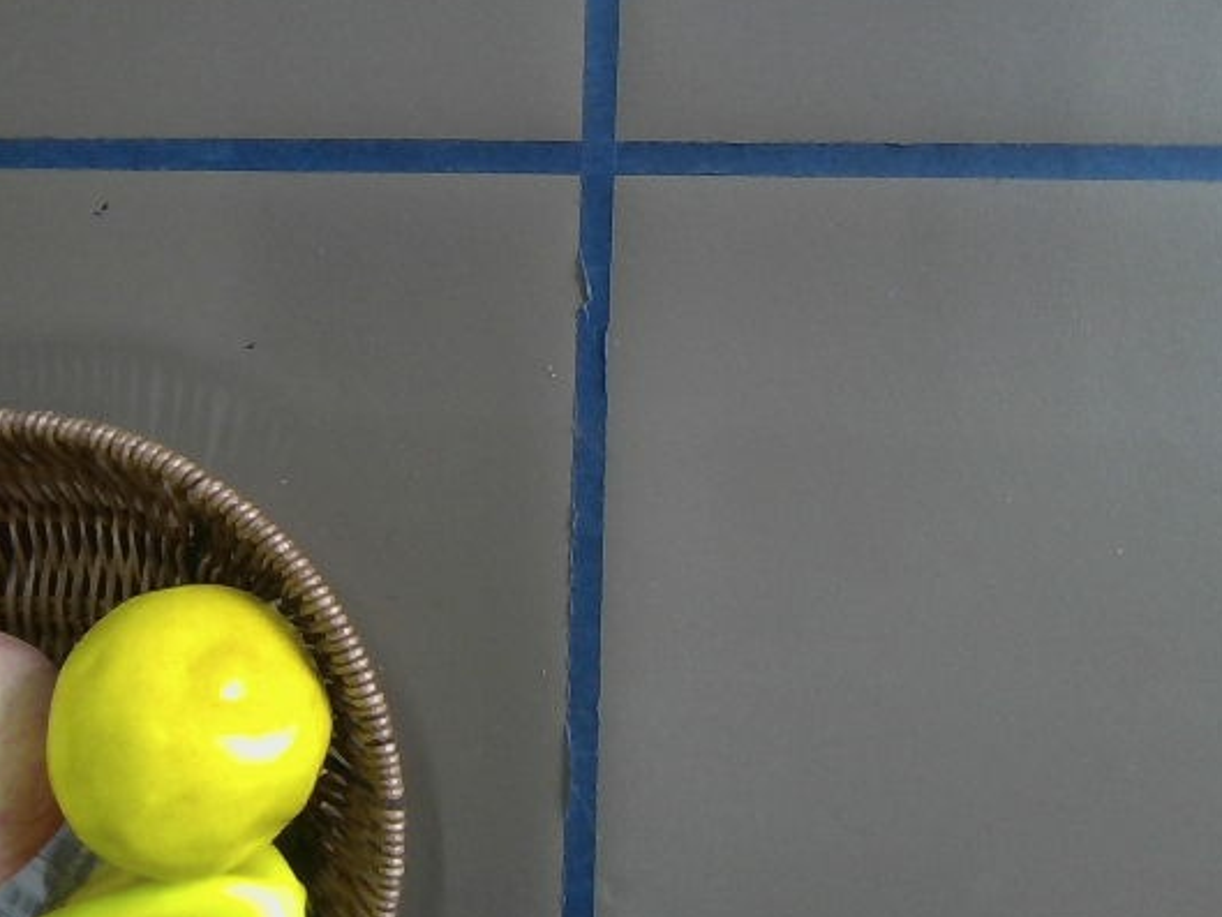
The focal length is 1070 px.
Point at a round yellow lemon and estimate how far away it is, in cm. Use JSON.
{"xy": [188, 719], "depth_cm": 27.3}
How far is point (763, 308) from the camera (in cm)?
32.3
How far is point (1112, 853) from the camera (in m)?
0.323
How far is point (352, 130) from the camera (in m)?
0.332
